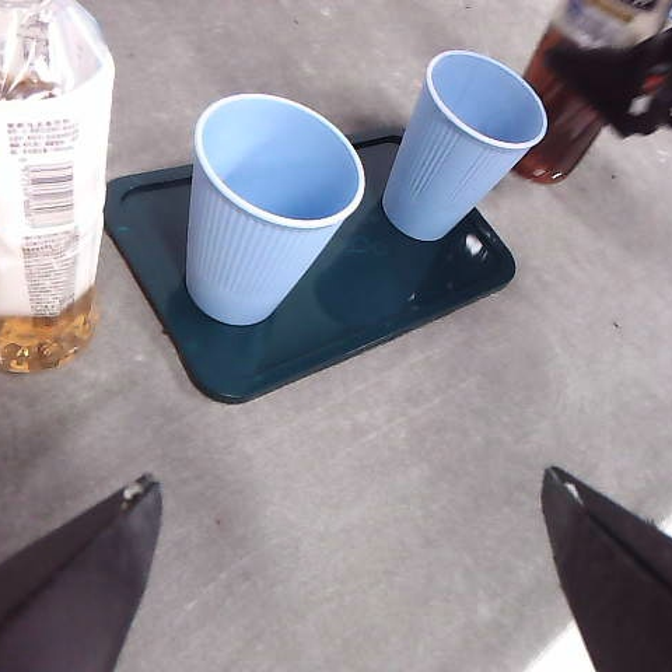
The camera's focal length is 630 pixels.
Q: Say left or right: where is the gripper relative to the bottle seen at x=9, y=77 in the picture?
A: Right
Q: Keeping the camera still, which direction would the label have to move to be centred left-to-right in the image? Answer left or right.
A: Right
